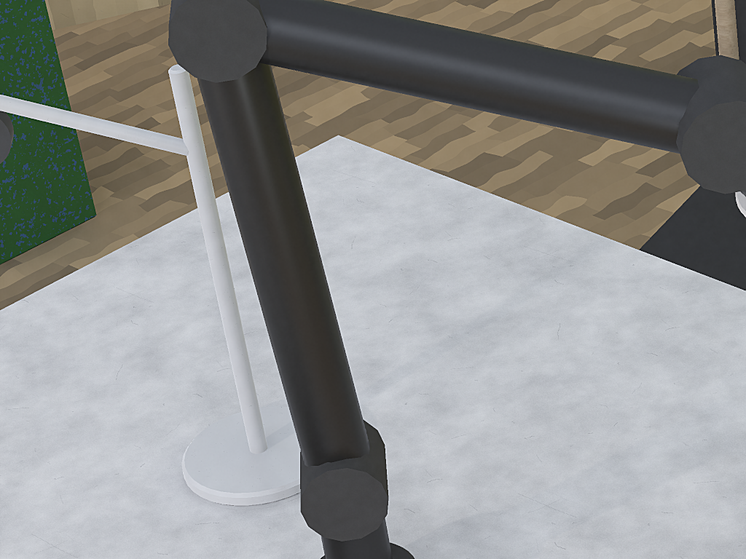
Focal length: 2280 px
(1) Tell me how far into the scene pixel (283, 459) sits, measured from the camera. I need it in m. Roughly is fine.
Solution: About 2.0 m.
(2) Between pixel (228, 450) and pixel (389, 550), what's the distance? I need it in m. Roughly is fine.
Solution: About 0.3 m.
(3) Pixel (372, 489) is how far from pixel (114, 381)? I need it in m. Roughly is fine.
Solution: About 0.5 m.
(4) depth check: pixel (372, 489) vs pixel (114, 381), which is farther
Solution: Pixel (114, 381).
(5) What's the depth to pixel (260, 22)? I need it in m. Roughly is fine.
Solution: About 1.5 m.
